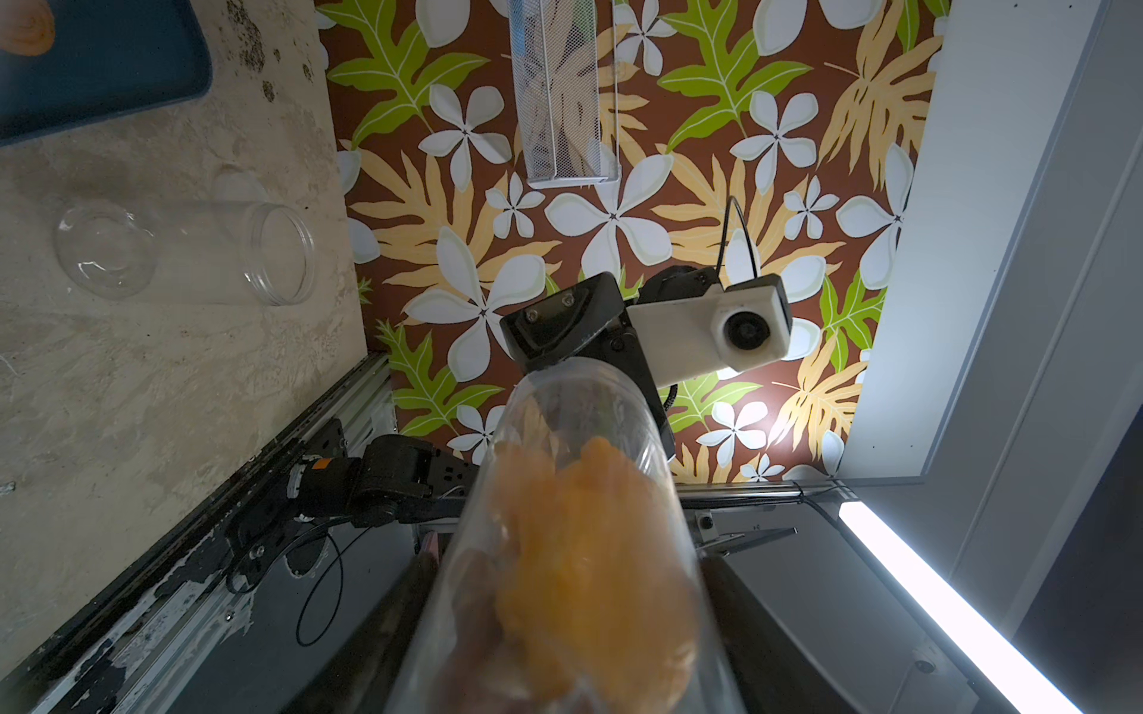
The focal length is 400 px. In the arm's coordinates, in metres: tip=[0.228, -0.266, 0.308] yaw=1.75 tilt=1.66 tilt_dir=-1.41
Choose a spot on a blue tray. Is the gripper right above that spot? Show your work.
Blue tray: pixel (125, 60)
Going straight down, the gripper lands: left of the picture
Error right in the picture ≈ -0.296 m, ignoring height (the point only appears right of the landing spot because of the viewpoint)
Error up in the picture ≈ -0.128 m
Picture right, in the arm's axes = (cos(yaw), sin(yaw)) = (cos(1.75), sin(1.75)) = (-0.178, 0.984)
Picture up, in the arm's axes = (-sin(yaw), cos(yaw)) = (-0.984, -0.178)
Move = error right × picture right + error up × picture up = -0.296 × (-0.178, 0.984) + (-0.128) × (-0.984, -0.178) = (0.179, -0.268) m
New position = tip + move = (0.228, -0.266) + (0.179, -0.268) = (0.407, -0.534) m
Distance to move = √(0.179² + (-0.268)²) = 0.322 m
Lined up (within 0.02 m)? 0.322 ≥ 0.02, so no
